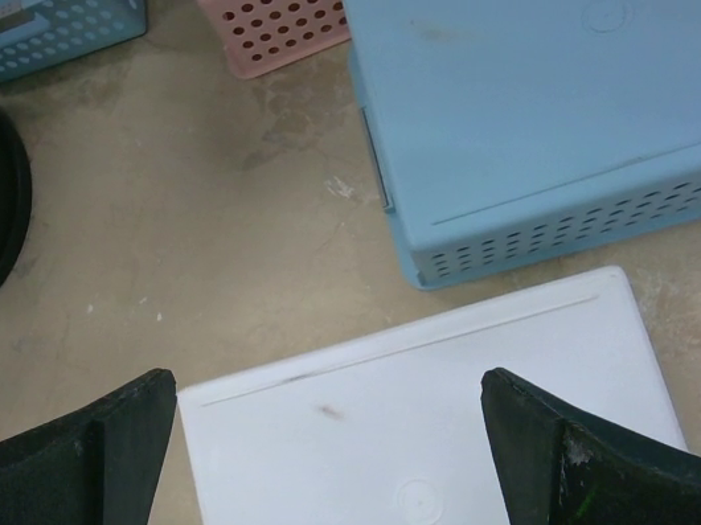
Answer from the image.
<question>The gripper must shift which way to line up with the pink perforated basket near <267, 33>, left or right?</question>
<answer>left</answer>
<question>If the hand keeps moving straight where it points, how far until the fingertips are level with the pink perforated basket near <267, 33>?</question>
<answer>33.4 cm</answer>
